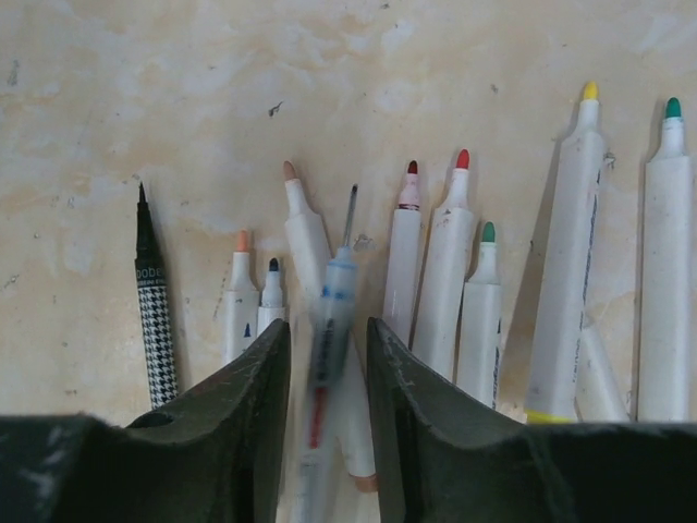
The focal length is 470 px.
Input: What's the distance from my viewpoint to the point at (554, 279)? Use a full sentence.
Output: The point at (554, 279) appears at a camera distance of 14.0 centimetres.
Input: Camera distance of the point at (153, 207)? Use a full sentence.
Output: From the viewpoint of this photo, the point at (153, 207) is 17.3 centimetres away.
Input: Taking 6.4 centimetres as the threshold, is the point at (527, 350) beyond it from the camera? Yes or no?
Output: Yes
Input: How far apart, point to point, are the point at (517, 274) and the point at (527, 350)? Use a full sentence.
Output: Measured point to point, the point at (517, 274) and the point at (527, 350) are 2.5 centimetres apart.
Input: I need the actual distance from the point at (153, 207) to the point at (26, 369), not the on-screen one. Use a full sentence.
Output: Going straight from the point at (153, 207) to the point at (26, 369) covers 8.0 centimetres.
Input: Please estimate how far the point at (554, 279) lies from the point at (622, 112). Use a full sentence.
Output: The straight-line distance between the point at (554, 279) and the point at (622, 112) is 6.2 centimetres.
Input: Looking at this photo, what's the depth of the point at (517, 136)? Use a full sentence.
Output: From the viewpoint of this photo, the point at (517, 136) is 15.8 centimetres away.
